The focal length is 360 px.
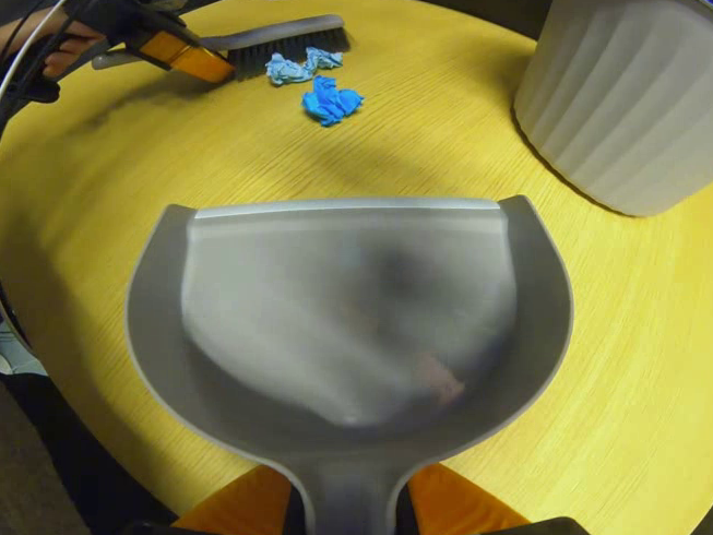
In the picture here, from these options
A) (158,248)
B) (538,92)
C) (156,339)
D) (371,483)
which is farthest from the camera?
(538,92)

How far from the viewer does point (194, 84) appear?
0.28 m

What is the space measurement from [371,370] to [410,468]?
6.7 cm

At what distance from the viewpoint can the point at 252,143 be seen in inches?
9.61

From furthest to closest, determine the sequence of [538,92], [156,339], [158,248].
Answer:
[538,92]
[158,248]
[156,339]

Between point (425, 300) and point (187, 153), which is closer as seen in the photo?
point (425, 300)

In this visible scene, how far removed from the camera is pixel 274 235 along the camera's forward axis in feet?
0.62

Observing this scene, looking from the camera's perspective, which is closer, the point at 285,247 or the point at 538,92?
the point at 285,247

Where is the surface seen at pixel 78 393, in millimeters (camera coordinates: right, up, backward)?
(-181, -87, -158)

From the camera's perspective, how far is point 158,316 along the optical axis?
0.492 ft

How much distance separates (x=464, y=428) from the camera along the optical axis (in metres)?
0.12

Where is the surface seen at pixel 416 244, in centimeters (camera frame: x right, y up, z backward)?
(3.3, 1.5, -18.7)

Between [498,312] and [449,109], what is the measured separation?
21.5 cm

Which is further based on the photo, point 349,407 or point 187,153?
point 187,153

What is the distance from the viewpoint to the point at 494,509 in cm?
7.8

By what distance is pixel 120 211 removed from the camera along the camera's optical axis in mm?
215

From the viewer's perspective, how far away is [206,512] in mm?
76

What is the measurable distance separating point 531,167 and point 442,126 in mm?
82

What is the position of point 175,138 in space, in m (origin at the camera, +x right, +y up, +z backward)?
(-0.150, 0.128, -0.247)

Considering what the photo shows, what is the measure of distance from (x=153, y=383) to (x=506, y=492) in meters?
0.20

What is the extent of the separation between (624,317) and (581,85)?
18.8cm

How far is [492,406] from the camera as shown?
12.8 cm

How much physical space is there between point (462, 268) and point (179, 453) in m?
0.20
